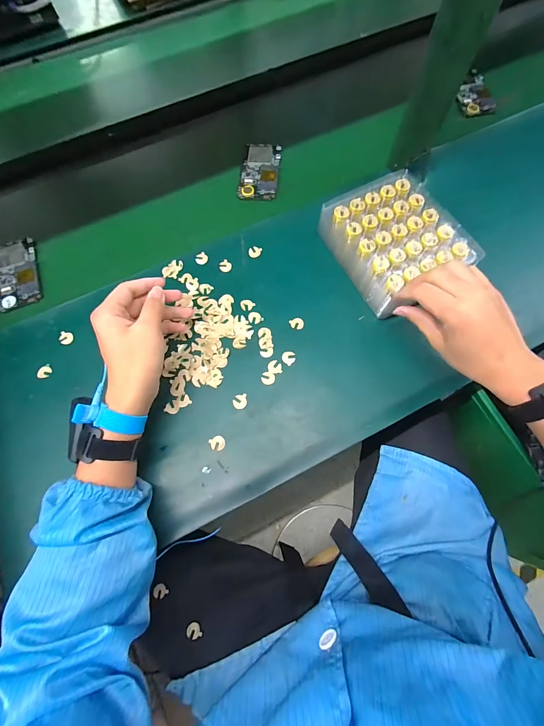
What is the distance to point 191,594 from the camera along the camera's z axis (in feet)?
1.665

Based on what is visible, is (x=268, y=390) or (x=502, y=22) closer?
(x=268, y=390)

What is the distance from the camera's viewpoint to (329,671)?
0.835 feet

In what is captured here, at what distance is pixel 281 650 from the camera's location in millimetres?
321

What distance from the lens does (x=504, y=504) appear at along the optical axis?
810mm

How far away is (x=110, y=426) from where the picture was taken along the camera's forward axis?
1.068 ft

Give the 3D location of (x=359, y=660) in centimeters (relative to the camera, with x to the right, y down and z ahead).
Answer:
(7.1, 24.3, 26.0)

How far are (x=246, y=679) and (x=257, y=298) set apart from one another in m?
0.422

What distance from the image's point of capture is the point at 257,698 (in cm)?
27.5

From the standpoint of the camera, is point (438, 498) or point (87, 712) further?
point (438, 498)

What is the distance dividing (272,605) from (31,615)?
1.123 ft

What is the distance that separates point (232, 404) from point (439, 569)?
339 mm

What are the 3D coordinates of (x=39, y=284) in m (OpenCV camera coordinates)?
(-0.356, -0.120, 0.487)

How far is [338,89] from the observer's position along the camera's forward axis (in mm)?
753

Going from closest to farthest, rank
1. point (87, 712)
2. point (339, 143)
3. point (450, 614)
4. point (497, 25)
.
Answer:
1. point (87, 712)
2. point (450, 614)
3. point (339, 143)
4. point (497, 25)

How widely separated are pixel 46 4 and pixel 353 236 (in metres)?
0.925

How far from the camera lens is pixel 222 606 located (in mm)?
501

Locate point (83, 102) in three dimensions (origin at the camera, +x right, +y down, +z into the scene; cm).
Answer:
(-49.9, -69.0, 84.2)

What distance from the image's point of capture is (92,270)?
0.508m

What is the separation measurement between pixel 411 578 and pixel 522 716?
20.9 cm

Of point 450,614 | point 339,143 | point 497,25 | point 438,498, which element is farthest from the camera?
point 497,25

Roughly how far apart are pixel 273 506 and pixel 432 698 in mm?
878
